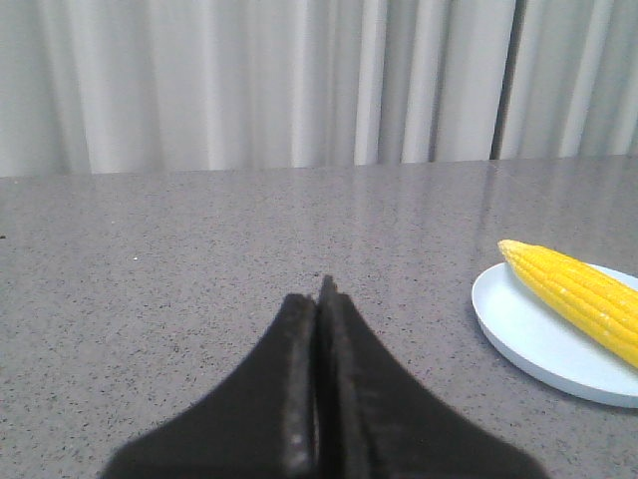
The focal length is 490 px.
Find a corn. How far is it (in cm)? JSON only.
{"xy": [578, 294], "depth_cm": 39.4}
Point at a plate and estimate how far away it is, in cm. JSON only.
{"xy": [518, 329], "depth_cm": 40.7}
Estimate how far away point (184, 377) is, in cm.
35.5
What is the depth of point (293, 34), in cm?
71.8
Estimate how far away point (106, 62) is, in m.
0.688
